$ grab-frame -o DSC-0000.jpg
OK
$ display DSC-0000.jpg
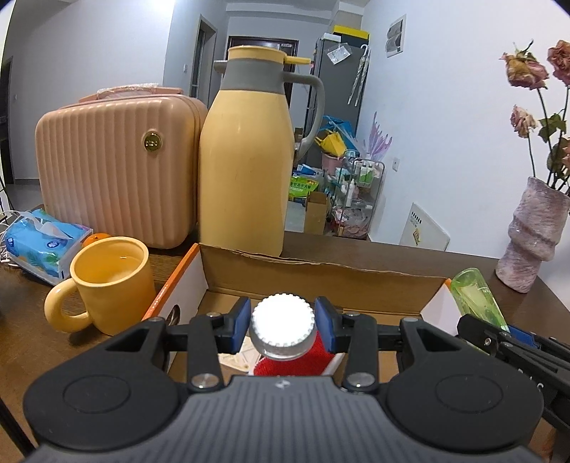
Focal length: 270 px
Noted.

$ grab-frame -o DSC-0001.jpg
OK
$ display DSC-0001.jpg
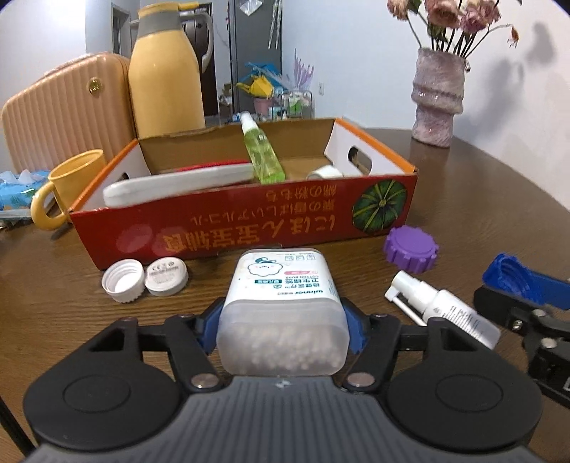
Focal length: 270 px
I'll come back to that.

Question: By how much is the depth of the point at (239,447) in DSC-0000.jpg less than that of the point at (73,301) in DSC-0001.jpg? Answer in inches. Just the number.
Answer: 5.9

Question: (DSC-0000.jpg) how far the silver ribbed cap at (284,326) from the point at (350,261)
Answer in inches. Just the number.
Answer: 13.5

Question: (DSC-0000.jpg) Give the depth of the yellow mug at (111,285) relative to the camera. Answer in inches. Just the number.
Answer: 8.3

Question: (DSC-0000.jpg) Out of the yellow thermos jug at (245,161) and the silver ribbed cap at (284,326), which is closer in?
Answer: silver ribbed cap

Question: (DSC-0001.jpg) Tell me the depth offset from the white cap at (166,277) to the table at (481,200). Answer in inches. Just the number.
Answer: 5.1

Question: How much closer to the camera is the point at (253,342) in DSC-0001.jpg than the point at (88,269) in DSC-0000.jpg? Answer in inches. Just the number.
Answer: 5.5

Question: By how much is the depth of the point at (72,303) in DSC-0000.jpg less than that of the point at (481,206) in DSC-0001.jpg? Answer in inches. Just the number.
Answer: 2.4

